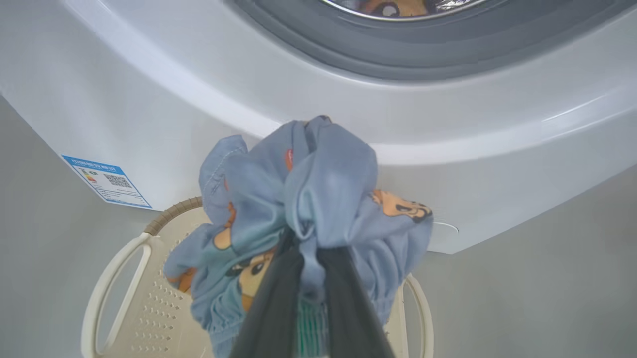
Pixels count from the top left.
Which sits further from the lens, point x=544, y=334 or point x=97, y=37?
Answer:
Point x=544, y=334
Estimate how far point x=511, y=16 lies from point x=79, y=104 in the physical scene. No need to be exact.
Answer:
0.35 m
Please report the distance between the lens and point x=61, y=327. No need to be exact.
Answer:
0.30 m
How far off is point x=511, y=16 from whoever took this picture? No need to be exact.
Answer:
0.17 m
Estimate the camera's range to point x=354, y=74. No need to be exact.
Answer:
0.19 m
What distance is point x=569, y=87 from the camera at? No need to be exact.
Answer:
0.18 m
